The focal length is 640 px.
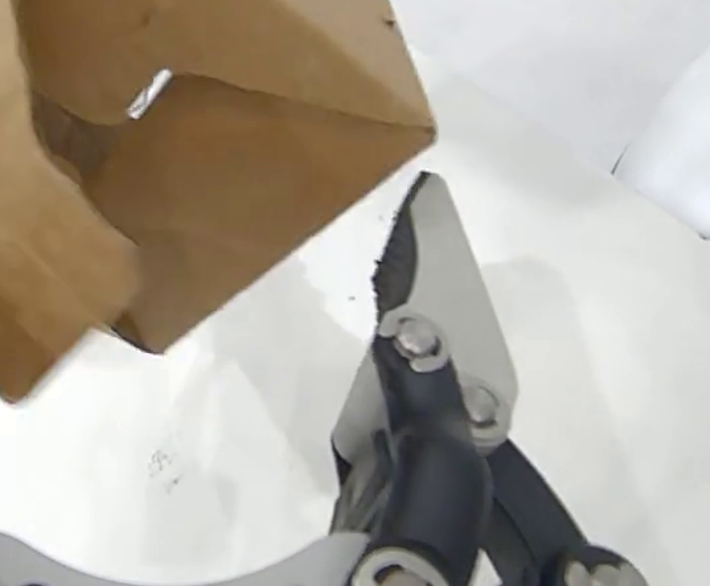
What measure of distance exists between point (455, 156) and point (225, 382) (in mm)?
187

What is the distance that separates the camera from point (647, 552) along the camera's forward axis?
29.7 cm

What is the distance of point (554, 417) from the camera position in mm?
326

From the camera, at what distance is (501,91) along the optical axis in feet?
4.172

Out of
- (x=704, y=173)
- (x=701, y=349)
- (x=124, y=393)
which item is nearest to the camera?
(x=701, y=349)

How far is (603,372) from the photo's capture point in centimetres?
32.8

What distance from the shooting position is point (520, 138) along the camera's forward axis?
0.386m

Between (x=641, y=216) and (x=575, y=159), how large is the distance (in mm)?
44

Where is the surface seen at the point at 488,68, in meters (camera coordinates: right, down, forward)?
(0.264, -0.439, 1.305)

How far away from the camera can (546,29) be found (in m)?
1.303

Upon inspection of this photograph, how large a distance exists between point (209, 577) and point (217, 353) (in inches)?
4.52

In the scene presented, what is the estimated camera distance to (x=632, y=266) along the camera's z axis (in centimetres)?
34.4

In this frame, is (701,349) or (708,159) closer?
(701,349)

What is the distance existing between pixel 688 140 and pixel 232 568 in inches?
26.30

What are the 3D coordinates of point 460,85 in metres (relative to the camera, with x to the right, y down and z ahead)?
(0.067, -0.129, 0.412)

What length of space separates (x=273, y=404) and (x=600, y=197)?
0.652 feet

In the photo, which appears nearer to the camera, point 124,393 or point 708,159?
point 124,393

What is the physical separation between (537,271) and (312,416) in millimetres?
134

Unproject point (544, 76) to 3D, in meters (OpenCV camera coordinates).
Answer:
(0.350, -0.403, 1.263)

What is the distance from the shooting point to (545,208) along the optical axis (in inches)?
14.44

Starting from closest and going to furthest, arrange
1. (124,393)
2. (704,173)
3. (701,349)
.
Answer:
(701,349) < (124,393) < (704,173)

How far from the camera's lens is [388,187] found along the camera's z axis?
396 mm
